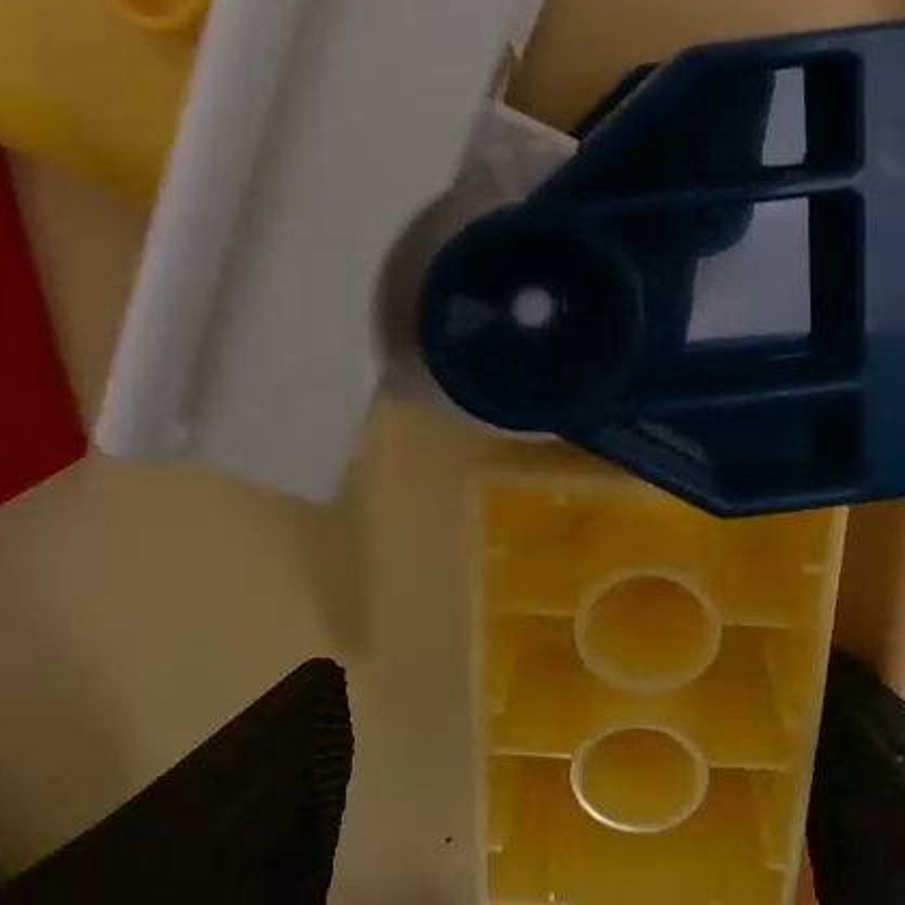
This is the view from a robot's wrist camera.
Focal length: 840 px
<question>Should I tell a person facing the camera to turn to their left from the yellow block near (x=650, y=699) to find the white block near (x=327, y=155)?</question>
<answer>no</answer>
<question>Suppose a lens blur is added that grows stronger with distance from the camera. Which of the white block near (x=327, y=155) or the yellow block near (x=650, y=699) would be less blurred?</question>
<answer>the white block</answer>
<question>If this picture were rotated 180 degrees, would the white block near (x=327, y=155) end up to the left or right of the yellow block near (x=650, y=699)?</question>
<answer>right</answer>
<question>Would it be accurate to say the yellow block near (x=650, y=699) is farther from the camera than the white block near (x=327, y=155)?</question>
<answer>yes</answer>
